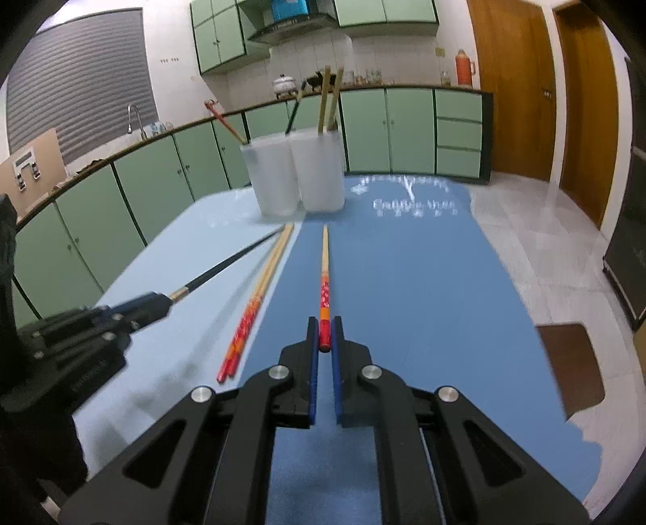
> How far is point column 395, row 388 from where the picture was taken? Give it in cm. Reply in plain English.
The distance from the camera to point column 395, row 388 is 6.6 cm.
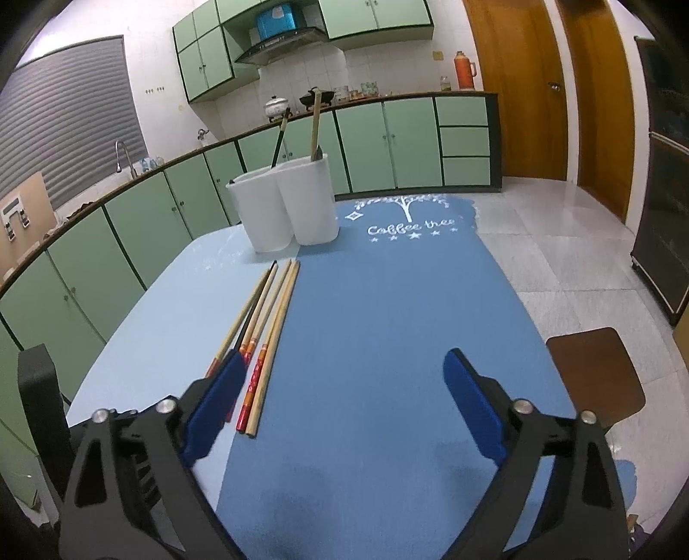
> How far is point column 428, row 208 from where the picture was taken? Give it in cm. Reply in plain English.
The distance from the camera to point column 428, row 208 is 41.6 cm.
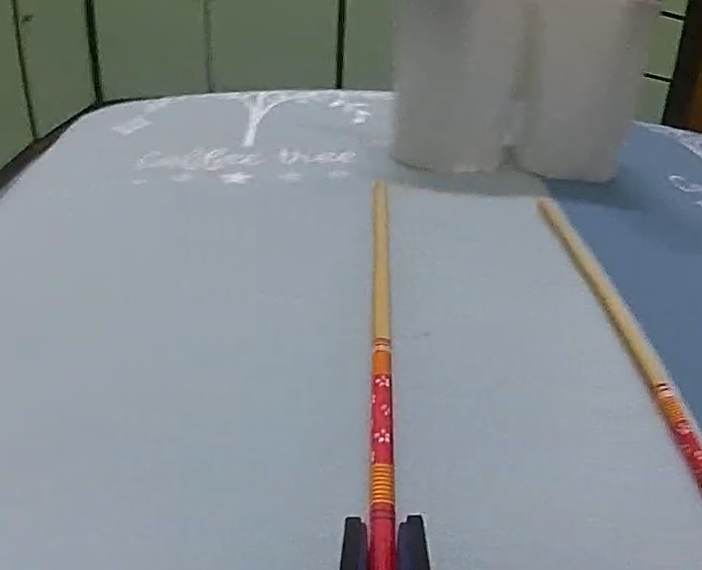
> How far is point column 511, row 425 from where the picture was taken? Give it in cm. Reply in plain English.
The distance from the camera to point column 511, row 425 is 18.3 cm.
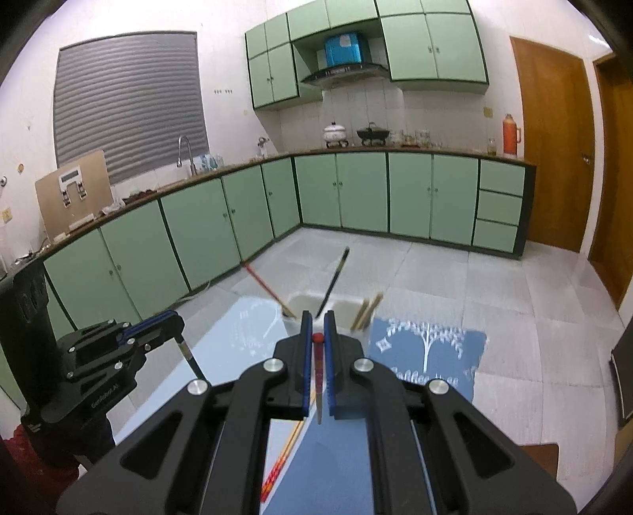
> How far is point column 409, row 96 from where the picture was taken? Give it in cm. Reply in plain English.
The distance from the camera to point column 409, row 96 is 177.0 cm.
